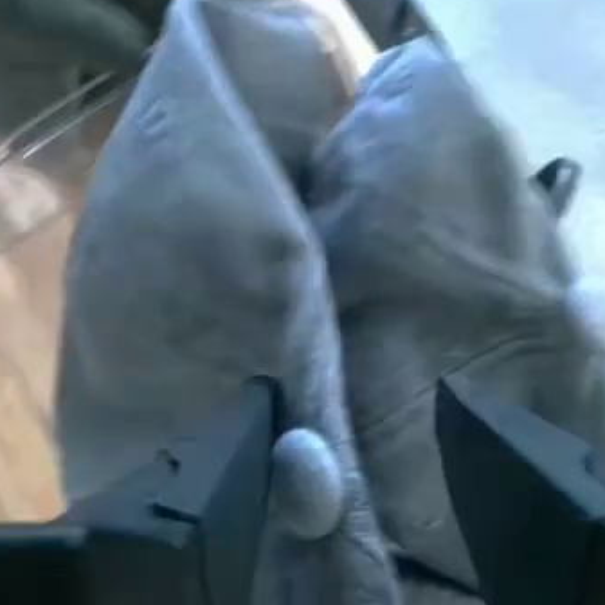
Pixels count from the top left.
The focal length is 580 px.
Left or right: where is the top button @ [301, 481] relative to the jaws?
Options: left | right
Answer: left
